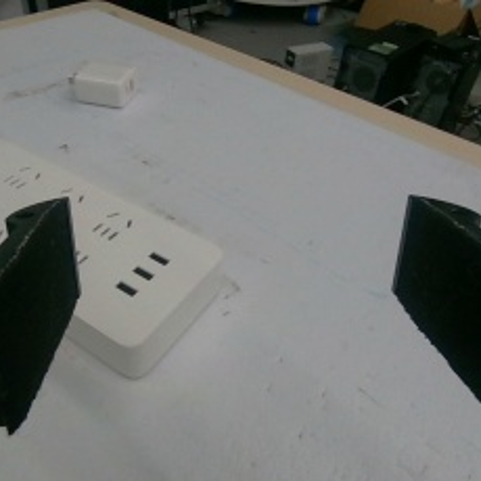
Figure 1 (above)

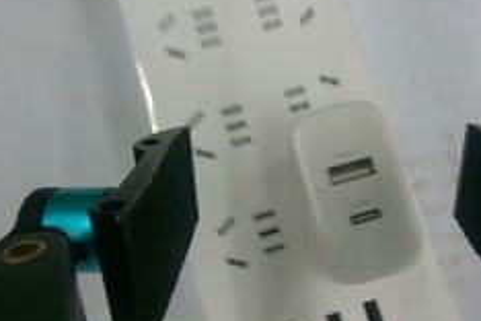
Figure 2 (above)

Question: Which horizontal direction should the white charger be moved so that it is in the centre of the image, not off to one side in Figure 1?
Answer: Right.

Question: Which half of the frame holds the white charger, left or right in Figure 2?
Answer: Right.

